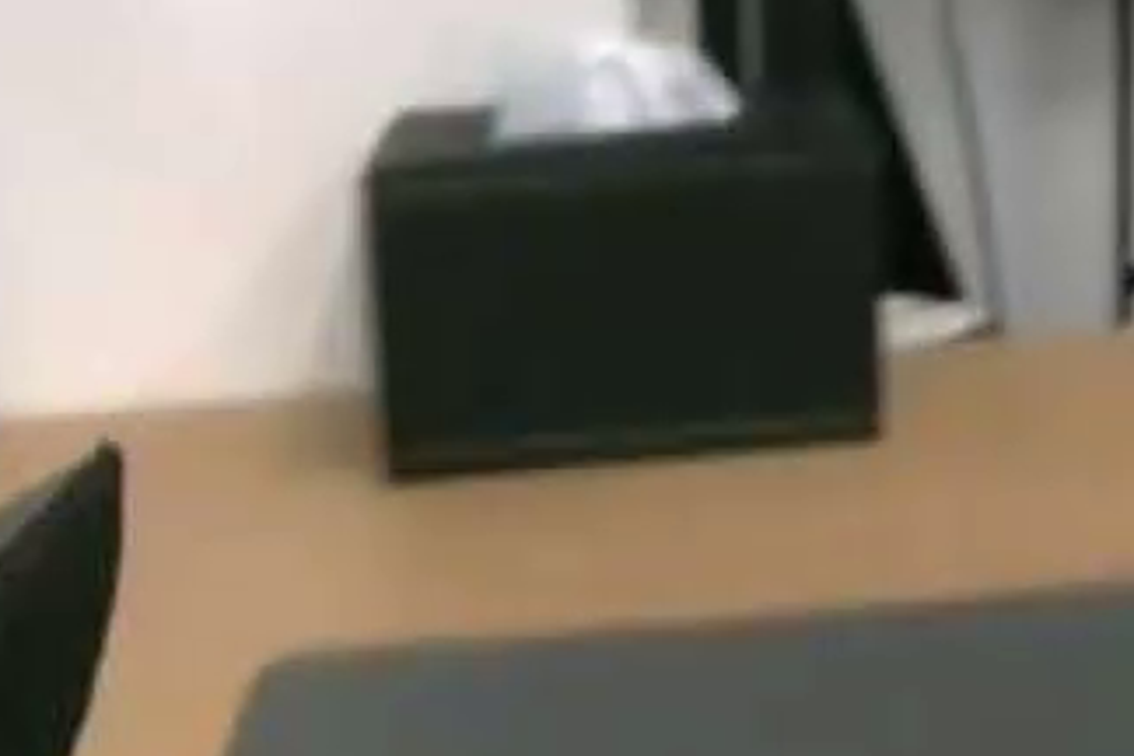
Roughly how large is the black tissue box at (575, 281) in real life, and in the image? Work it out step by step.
True size: about 19.6 cm
Endpoints: (376, 298), (878, 257)
Size in pixels = sqrt((878 - 376)^2 + (298 - 257)^2) = 504 px
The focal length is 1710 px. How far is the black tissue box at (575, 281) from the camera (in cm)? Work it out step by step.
Depth = focal length * true size / size in pixels = 1710 * 19.6 / 504 = 66.5 cm
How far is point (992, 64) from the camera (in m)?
3.090
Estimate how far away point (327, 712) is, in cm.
51.6
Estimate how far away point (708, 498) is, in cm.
65.1
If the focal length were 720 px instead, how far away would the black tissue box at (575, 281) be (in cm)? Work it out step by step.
Depth = focal length * true size / size in pixels = 720 * 19.6 / 504 = 28.0 cm
